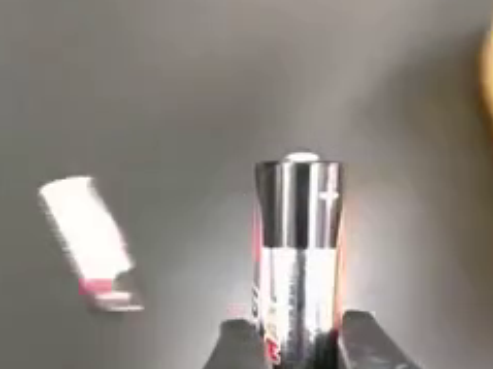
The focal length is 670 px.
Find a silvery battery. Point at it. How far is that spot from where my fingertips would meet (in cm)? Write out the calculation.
Where the fingertips would meet: pixel (261, 353), depth ≈ 10.9 cm
Silvery battery: pixel (298, 215), depth ≈ 11.1 cm
Ahead = object depth - fingertip depth = 11.1 - 10.9 = 0.2 cm
Right of the fingertips ≈ 0.6 cm
Down from the fingertips ≈ -2.3 cm
Distance = √(ahead² + right² + down²) = √(0.2² + 0.6² + (-2.3)²) = 2.4 cm
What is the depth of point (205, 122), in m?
0.28
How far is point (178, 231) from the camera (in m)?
0.27
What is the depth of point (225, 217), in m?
0.27
